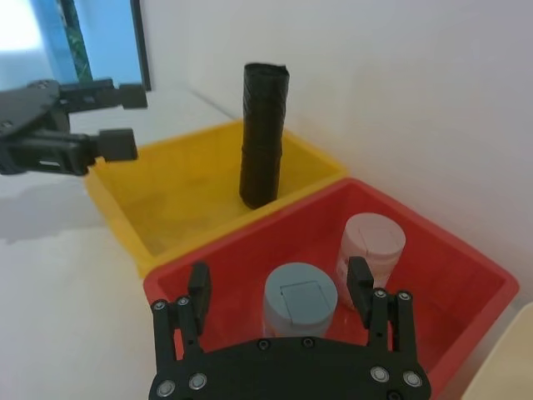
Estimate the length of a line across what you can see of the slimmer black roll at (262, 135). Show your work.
Real size: about 3.9 cm
Endpoints: (243, 135), (281, 136)
Size in pixels = sqrt((281 - 243)^2 + (136 - 135)^2) = 38 px
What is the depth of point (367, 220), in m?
0.28
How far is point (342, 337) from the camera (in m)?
0.28
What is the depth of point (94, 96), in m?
0.24
